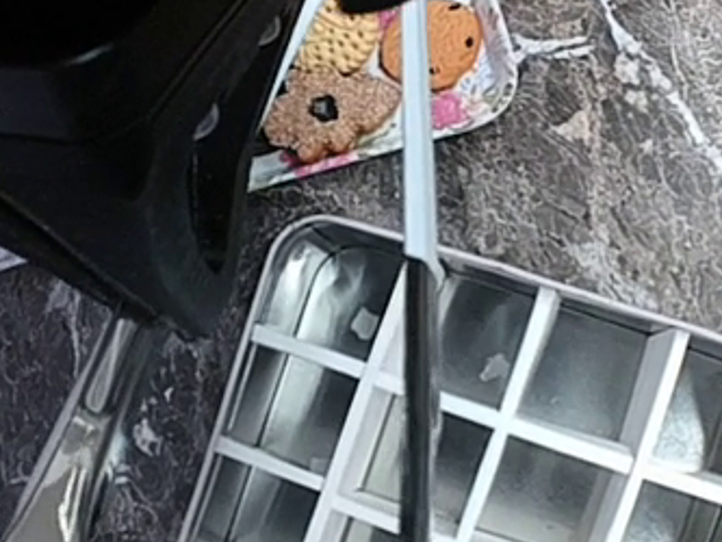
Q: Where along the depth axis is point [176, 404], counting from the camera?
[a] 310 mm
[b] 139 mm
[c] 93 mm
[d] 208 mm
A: [a] 310 mm
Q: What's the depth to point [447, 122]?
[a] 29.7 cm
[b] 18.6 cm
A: [a] 29.7 cm
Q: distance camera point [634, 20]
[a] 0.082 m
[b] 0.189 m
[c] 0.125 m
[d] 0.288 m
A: [d] 0.288 m
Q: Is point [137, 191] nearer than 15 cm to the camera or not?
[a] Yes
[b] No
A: [a] Yes
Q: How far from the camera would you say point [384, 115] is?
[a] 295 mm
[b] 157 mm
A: [a] 295 mm
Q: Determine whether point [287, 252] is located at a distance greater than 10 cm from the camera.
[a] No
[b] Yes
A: [b] Yes
